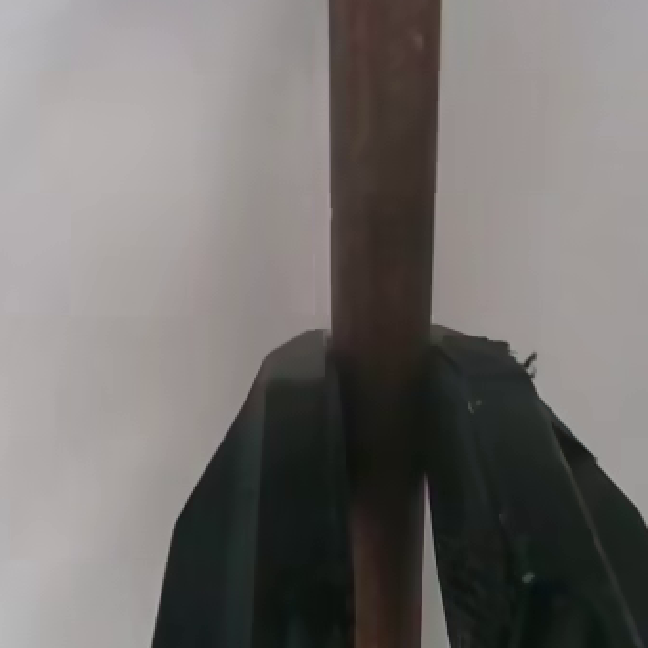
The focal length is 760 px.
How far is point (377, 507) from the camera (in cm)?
8.8
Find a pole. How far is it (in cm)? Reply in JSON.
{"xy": [383, 113], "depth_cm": 7.9}
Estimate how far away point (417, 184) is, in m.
0.081
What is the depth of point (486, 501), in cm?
6.4
